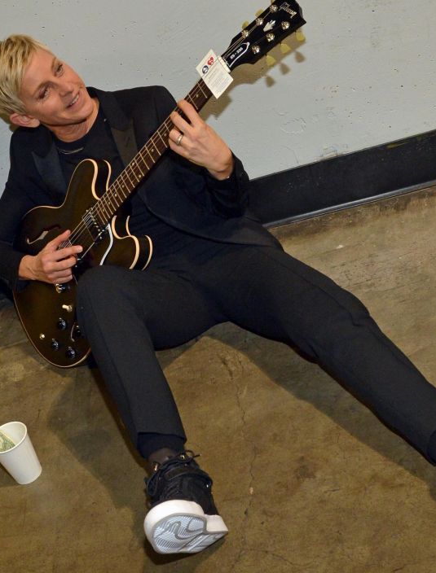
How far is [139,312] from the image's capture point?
83.1 inches

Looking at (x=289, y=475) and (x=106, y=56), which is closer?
(x=289, y=475)

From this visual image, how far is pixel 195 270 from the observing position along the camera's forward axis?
2302 mm

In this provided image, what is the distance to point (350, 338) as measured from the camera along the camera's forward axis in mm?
1879

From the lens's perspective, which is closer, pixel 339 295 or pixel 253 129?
pixel 339 295

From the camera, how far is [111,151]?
2.38m

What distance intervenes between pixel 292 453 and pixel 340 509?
0.23m

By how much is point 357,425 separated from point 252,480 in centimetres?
30

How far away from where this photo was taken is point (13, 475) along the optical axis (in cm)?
229

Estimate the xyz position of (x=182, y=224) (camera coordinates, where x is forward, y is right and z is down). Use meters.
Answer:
(2.28, -0.10, -0.17)

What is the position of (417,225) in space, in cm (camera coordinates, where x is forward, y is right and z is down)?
(270, 67, -20)

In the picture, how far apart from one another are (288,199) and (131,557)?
149cm

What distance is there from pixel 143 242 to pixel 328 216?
3.02ft

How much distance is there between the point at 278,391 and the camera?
2.24 meters

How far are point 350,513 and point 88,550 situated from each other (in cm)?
68

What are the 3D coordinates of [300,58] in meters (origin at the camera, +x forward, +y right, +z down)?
(2.71, 0.27, -0.76)

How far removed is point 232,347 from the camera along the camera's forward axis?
97.0 inches

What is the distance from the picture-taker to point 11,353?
2.85 metres

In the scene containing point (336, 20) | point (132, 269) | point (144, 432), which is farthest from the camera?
point (336, 20)

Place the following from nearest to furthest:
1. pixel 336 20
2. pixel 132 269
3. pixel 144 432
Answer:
pixel 144 432 < pixel 132 269 < pixel 336 20

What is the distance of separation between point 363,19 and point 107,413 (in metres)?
1.50

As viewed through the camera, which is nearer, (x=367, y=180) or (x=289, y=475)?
(x=289, y=475)

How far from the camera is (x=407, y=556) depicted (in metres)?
1.71
